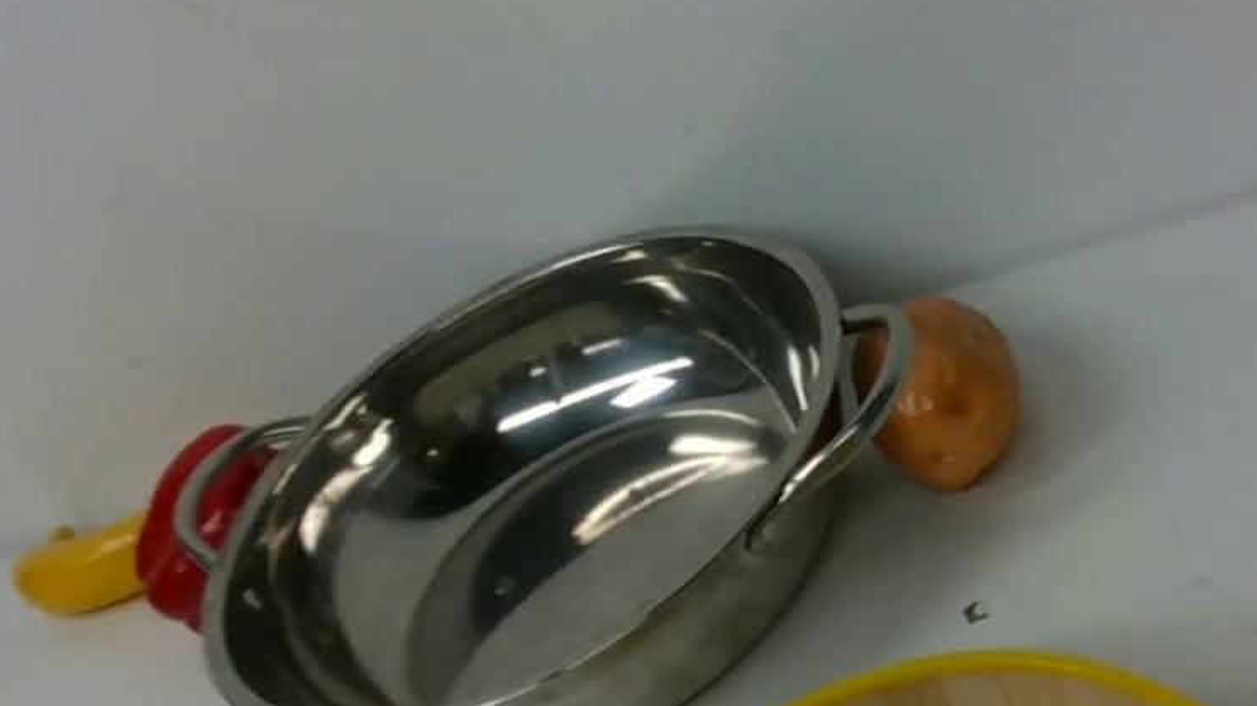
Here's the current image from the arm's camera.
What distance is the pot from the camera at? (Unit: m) 0.71
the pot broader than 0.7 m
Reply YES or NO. NO
